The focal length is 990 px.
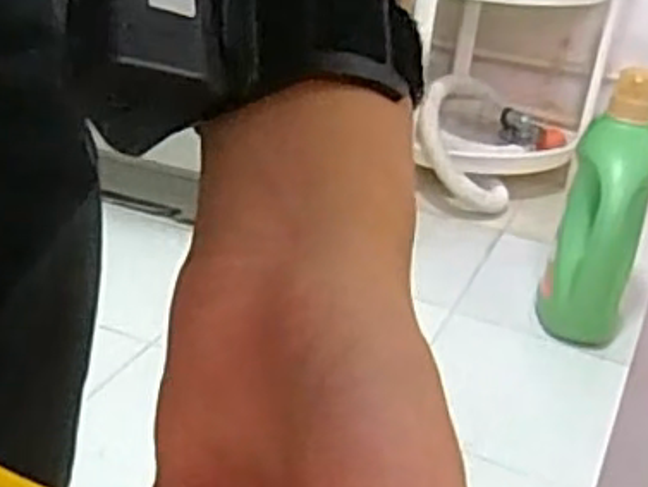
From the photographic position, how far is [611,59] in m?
1.774

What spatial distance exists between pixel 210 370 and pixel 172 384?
15 millimetres

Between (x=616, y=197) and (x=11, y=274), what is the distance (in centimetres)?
97.8

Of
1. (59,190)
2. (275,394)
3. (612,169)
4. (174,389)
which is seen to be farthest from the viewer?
(612,169)

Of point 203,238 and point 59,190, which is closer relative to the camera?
point 203,238

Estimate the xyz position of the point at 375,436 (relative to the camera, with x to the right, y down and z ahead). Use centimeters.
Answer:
(1.1, 4.2, 21.5)

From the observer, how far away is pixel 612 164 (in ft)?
4.317

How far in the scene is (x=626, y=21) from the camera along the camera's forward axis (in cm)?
181.0

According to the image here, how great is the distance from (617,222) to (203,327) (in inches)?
45.48

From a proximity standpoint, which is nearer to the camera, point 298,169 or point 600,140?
point 298,169

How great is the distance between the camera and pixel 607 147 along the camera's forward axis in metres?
1.319

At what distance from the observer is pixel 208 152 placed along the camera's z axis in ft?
0.878

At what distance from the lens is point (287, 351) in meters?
0.226

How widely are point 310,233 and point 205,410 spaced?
5.1cm

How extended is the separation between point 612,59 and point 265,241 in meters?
1.655

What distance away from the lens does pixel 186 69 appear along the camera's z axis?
236 mm

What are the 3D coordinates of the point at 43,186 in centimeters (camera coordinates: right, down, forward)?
(-13.9, -2.8, 48.9)

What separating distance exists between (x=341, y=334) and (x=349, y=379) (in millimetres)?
11

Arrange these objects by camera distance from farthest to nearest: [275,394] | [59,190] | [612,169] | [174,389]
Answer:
1. [612,169]
2. [59,190]
3. [174,389]
4. [275,394]

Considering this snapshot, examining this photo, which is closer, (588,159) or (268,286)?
(268,286)

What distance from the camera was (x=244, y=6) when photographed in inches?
10.38

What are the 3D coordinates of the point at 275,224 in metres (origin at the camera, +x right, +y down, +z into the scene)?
(-0.012, -0.005, 0.241)

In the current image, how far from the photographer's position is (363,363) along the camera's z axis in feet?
0.720
